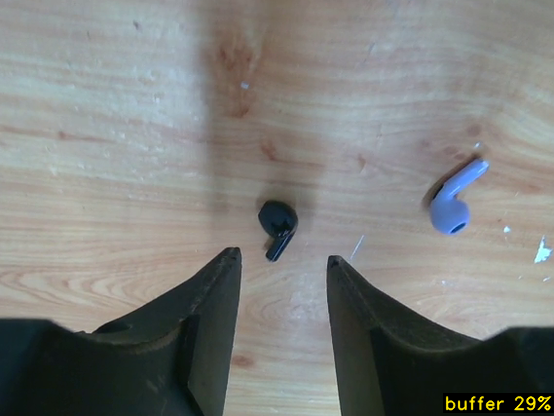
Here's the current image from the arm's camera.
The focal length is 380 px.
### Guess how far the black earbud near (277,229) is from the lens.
approx. 161 mm

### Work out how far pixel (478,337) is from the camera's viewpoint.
approx. 221 mm

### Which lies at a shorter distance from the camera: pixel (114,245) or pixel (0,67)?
pixel (0,67)

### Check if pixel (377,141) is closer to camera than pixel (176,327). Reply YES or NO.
NO

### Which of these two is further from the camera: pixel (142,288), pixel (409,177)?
pixel (142,288)

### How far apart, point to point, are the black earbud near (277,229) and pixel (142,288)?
approx. 79 mm

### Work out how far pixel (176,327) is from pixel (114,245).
approx. 113 mm

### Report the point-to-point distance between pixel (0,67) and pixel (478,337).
approx. 262 mm

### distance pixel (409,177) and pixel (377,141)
approx. 22 mm

